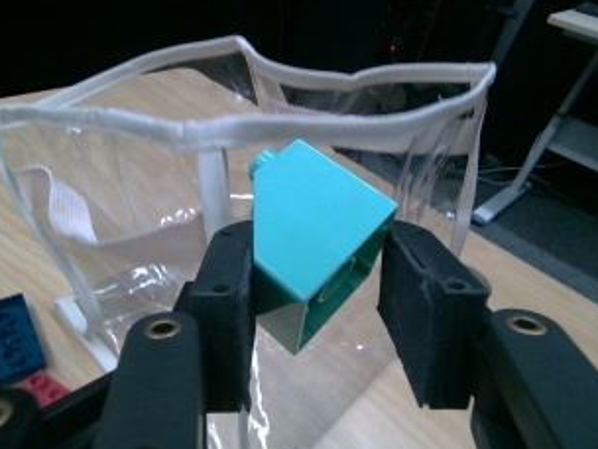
Checking the teal brick at (315, 233) against the point at (315, 424), the farther from the camera turns out to be the point at (315, 424).
The point at (298, 282) lies at roughly 85 millimetres from the camera.
Of the point at (113, 42) and the point at (551, 36), the shallower in depth is the point at (113, 42).
The point at (331, 60) has a depth from the camera of 1586 millimetres.
The depth of the point at (244, 65) is 307 millimetres.
